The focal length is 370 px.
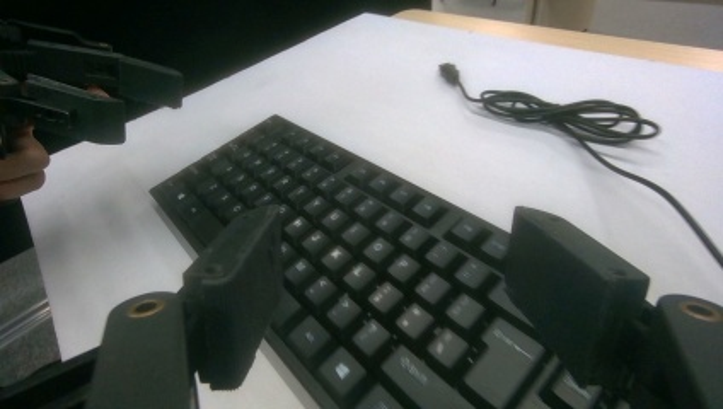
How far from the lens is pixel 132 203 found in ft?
1.008

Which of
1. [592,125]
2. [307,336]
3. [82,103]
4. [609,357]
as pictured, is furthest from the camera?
[592,125]

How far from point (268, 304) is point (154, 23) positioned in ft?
1.718

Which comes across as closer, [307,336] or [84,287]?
[307,336]

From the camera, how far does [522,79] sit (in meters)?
0.353

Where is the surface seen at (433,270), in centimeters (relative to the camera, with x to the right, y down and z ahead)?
(3.8, 3.3, 19.1)

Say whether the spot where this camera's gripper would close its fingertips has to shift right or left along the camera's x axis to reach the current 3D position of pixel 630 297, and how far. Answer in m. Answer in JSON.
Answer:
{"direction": "right", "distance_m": 0.036}

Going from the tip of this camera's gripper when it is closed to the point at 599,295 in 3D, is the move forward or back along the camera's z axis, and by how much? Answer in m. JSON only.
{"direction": "back", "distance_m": 0.051}

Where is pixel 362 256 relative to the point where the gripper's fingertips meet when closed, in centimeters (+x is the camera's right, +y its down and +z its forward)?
(-0.8, 2.0, 9.1)

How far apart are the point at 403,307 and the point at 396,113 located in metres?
0.216

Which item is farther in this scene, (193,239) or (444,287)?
(193,239)

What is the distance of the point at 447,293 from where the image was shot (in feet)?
0.584

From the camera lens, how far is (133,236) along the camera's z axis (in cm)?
27.8

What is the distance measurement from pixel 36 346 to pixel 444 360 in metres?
1.290

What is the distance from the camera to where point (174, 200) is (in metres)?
0.273

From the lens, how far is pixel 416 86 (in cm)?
37.7

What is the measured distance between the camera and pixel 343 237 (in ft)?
0.698

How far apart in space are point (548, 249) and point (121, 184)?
0.360 meters

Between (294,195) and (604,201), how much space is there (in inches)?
7.80

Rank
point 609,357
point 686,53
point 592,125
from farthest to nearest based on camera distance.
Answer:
point 686,53 → point 592,125 → point 609,357

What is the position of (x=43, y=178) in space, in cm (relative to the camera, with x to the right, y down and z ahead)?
(-22.7, -2.0, 26.3)

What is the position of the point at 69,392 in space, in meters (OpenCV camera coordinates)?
(-0.046, 0.030, 0.059)

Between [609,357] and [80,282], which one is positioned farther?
[80,282]

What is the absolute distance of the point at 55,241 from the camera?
28.8cm

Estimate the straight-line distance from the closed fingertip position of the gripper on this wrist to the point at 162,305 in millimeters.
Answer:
65

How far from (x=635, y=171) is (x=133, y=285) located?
13.43 inches

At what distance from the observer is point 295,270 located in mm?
203
